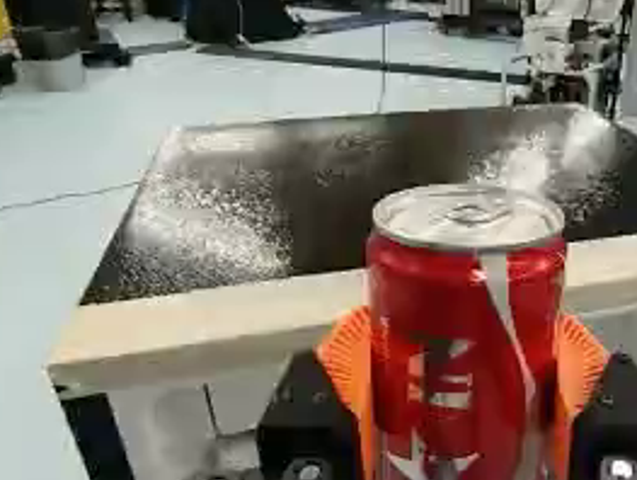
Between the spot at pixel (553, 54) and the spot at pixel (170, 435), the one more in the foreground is the spot at pixel (170, 435).
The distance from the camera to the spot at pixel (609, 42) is 283.5 cm.
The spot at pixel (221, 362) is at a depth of 34.5 cm.
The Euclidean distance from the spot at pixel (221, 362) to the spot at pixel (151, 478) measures 9.0 cm.
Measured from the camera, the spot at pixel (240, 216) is 48.8 cm away.
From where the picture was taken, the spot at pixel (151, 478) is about 37.8 cm away.
